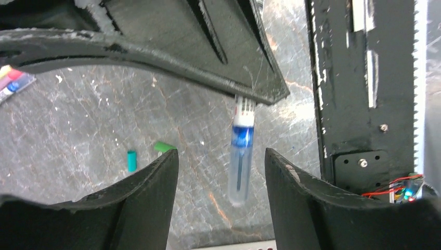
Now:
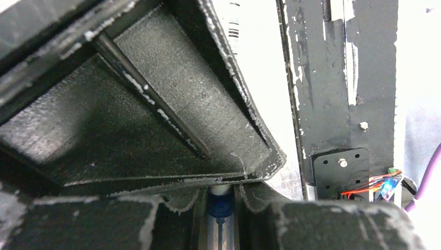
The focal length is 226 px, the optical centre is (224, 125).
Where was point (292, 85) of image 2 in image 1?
[316, 86]
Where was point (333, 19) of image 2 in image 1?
[355, 30]
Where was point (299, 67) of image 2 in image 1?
[323, 70]
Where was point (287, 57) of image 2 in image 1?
[313, 61]
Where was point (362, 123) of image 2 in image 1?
[382, 125]
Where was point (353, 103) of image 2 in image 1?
[373, 106]
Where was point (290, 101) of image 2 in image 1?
[314, 101]
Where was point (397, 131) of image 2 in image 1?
[418, 137]
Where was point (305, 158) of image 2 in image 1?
[326, 157]
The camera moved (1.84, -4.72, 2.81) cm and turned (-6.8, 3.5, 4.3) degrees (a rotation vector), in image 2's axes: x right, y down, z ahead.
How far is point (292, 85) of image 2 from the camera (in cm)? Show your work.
In image 1: (316, 86)
Lens distortion: small
Corrected for the turn = (316, 86) rotated by (6.8, -3.5, -4.3) degrees = (299, 52)
Disparity in y = 52 - 85 = -33 px
Pixels from centre = 52 - 125 = -73 px
Depth = (focal length * move down - pixels from centre * move ahead) / disparity = (226 * (-4.72) - (-73) * 2.81) / (-33) = (-1066.72 - (-205.13)) / (-33) = -861.59 / (-33) = 26.1 cm
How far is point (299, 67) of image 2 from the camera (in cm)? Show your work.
In image 1: (323, 70)
Lens distortion: small
Corrected for the turn = (323, 70) rotated by (6.8, -3.5, -4.3) degrees = (305, 35)
Disparity in y = 35 - 67 = -32 px
Pixels from centre = 35 - 125 = -90 px
Depth = (focal length * move down - pixels from centre * move ahead) / disparity = (226 * (-4.72) - (-90) * 2.81) / (-32) = (-1066.72 - (-252.9)) / (-32) = -813.82 / (-32) = 25.4 cm
